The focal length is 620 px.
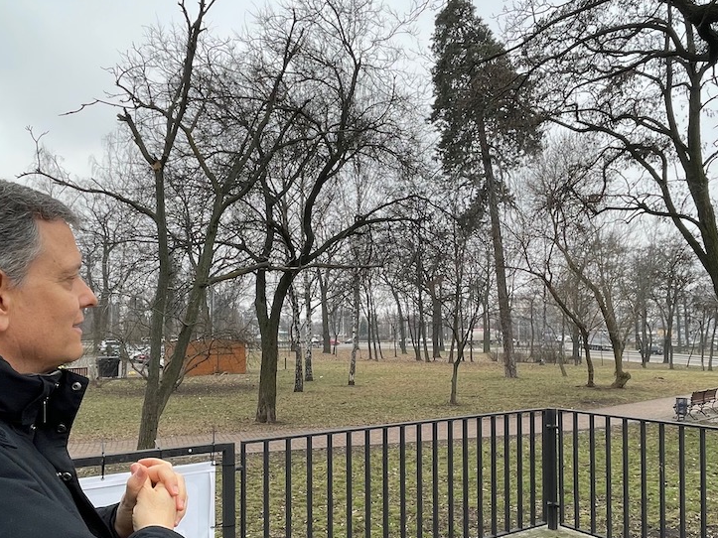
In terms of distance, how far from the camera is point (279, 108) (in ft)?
32.0

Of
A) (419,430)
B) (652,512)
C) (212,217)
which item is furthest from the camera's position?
(212,217)

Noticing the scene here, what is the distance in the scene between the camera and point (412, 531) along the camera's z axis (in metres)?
5.95

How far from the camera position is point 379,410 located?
15807 millimetres

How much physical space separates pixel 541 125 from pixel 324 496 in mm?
8098

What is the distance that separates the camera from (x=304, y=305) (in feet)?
78.2

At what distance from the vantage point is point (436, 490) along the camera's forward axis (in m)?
4.21

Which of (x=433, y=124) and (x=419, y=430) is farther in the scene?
(x=433, y=124)

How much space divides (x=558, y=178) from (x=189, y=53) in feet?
35.8

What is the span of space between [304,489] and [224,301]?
15691mm

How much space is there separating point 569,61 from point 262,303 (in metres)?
9.68

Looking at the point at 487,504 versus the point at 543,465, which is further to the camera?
the point at 487,504

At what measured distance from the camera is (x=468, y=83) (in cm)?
1116

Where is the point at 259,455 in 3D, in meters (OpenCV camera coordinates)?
(-1.71, 3.25, 10.57)

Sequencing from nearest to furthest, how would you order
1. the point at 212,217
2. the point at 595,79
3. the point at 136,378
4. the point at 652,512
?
the point at 652,512 → the point at 212,217 → the point at 595,79 → the point at 136,378

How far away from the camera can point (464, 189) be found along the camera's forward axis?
22344 millimetres

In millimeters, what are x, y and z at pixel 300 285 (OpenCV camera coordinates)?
(-2097, 683, 22704)

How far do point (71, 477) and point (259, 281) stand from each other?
1548 cm

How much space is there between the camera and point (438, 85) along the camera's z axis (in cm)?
2240

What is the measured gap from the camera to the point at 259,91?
10.4 m

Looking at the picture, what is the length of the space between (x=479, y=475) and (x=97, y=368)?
21863mm

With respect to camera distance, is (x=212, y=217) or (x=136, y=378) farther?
(x=136, y=378)

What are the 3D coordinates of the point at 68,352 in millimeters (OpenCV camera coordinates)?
(-566, 168, 1217)
